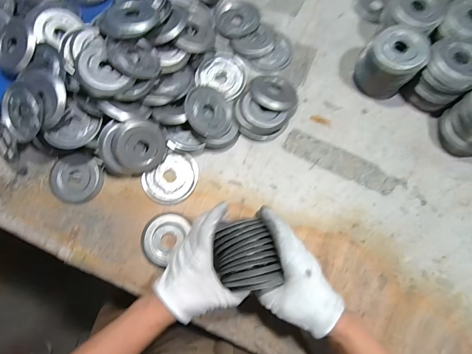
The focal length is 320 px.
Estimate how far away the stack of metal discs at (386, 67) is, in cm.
51.4
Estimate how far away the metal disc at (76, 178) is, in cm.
49.5
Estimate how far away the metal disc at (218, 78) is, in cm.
55.0
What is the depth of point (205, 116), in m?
0.495
